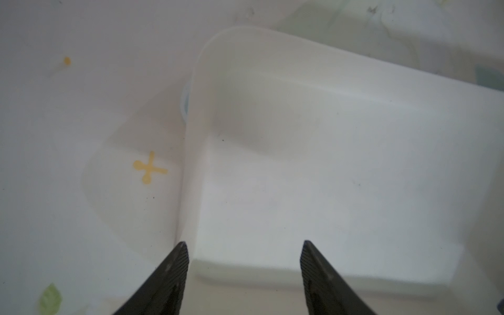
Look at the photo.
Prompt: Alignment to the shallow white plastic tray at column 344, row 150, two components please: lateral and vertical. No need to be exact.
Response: Move 75 mm right and 28 mm up to align with the shallow white plastic tray.

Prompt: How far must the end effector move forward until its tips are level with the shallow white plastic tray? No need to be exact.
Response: 60 mm from the fingertips.

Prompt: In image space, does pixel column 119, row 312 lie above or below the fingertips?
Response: Pixel column 119, row 312 appears below the fingertips in the image.

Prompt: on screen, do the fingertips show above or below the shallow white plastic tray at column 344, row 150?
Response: In the photo, the fingertips are below the shallow white plastic tray at column 344, row 150.

